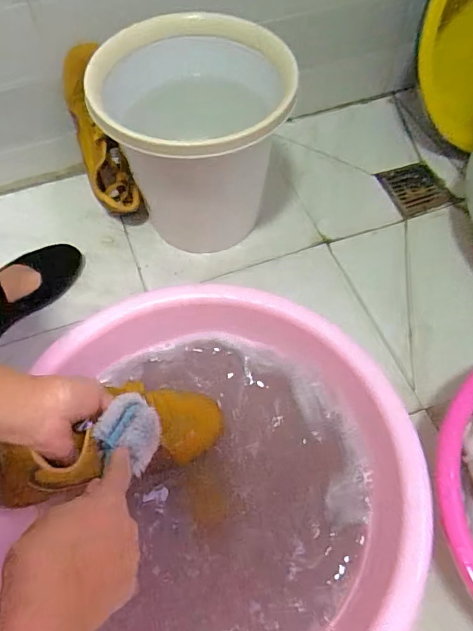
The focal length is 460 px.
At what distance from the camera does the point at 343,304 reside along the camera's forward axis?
0.697m

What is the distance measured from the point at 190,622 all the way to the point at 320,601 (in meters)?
0.128

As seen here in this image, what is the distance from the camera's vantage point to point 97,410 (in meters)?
0.430

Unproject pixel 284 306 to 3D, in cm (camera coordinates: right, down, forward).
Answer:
(5.5, -1.0, 52.4)

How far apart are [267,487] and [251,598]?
10.7 centimetres

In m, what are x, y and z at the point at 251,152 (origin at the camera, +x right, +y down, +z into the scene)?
(0.020, -0.223, 0.631)

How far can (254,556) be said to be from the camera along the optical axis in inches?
18.73

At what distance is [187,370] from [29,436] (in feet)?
0.729

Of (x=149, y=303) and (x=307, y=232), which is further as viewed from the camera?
(x=307, y=232)

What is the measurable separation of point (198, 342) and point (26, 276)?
0.908 ft

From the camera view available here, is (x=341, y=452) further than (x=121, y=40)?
No

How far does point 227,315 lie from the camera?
1.796 ft

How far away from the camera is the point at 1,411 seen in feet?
1.161

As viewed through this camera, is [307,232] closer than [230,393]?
No

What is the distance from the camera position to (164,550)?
47.8cm

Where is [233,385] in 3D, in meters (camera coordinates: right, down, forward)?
(-0.003, 0.085, 0.558)

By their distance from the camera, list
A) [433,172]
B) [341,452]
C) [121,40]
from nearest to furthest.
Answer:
1. [341,452]
2. [121,40]
3. [433,172]

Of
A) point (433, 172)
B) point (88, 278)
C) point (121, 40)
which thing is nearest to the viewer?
point (121, 40)

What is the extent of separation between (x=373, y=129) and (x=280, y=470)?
659mm

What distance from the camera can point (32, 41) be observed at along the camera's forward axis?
0.624 m

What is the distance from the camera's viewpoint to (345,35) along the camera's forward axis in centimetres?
77.9

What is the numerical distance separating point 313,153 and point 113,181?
0.370m

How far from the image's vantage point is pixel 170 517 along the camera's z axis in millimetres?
497
